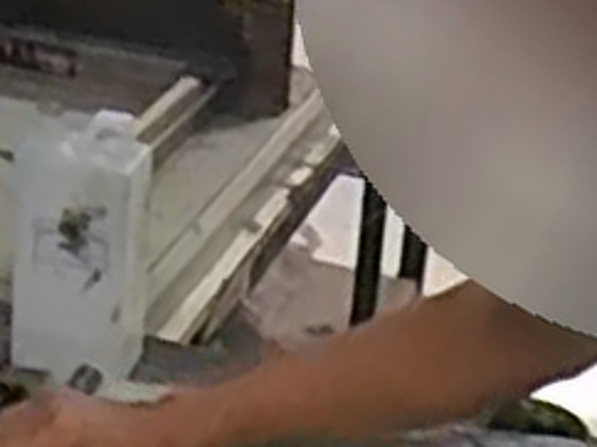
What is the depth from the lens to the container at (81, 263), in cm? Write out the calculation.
Edges: (71, 116), (66, 381)
True span parallel to the image plane ≈ 20.4 cm
Span in pixels = √((71 - 66)² + (381 - 116)²) = 265 px
Focal length ≈ 1530 px
Depth = focal length × true span / span in pixels = 1530 × 20.4 / 265 = 117.8 cm
